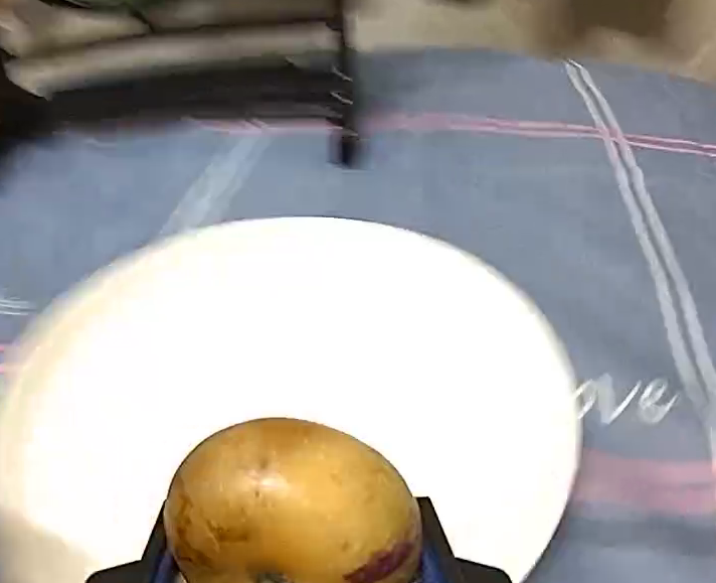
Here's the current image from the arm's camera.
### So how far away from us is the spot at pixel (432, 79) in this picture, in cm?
59.2 centimeters.

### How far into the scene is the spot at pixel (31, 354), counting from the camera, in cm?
Roughly 27.3 centimeters.

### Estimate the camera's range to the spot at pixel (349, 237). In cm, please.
Close to 34.2 centimeters.

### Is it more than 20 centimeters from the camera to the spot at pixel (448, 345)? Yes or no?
yes

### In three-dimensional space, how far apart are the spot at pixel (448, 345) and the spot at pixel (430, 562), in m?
Close to 0.207 meters.

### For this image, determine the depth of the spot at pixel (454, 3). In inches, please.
I'd say 40.9 inches.

